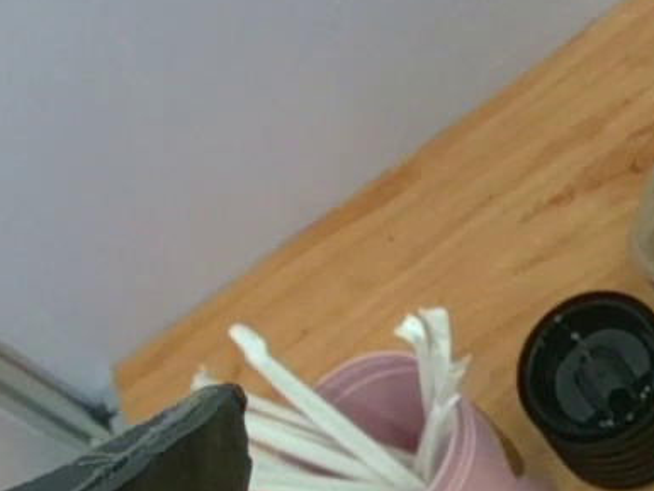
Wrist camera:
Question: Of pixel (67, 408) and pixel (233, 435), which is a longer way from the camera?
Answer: pixel (67, 408)

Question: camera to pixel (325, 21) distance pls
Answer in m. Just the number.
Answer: 0.798

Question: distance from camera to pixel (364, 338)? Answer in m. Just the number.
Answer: 0.809

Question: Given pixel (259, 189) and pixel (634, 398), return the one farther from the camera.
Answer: pixel (259, 189)

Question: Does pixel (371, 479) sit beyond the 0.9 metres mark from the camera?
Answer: no

